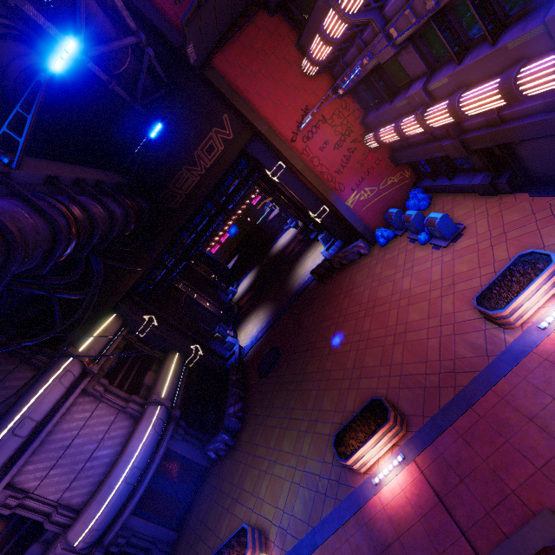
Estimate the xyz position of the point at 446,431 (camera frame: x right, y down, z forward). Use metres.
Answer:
(4.53, 4.13, 7.45)

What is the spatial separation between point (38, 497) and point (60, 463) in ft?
4.41

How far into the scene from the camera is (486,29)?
7.10 meters

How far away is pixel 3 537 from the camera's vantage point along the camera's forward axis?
11867 mm

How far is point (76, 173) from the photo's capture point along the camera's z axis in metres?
9.66

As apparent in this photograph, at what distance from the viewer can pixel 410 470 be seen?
24.6ft

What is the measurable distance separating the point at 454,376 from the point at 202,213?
1774cm

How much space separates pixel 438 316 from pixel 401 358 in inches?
78.8

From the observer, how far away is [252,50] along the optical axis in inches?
510

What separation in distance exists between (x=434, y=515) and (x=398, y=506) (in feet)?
3.02

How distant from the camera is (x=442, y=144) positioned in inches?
445

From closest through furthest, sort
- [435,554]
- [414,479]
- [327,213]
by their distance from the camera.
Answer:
1. [435,554]
2. [414,479]
3. [327,213]

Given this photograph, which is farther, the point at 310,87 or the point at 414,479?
the point at 310,87

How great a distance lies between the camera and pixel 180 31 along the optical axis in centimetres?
1234

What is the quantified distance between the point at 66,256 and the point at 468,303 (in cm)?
1257

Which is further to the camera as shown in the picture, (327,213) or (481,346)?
(327,213)

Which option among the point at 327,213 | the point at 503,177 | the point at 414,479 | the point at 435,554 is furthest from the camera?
the point at 327,213

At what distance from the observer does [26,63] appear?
11.5m

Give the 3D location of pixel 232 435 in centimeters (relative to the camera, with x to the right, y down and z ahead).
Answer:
(-241, 852, 1495)

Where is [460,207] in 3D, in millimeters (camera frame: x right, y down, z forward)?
(8396, -3196, 12703)

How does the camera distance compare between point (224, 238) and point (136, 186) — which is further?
point (224, 238)

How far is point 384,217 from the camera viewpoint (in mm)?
16266

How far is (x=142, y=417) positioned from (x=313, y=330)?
9.64 meters
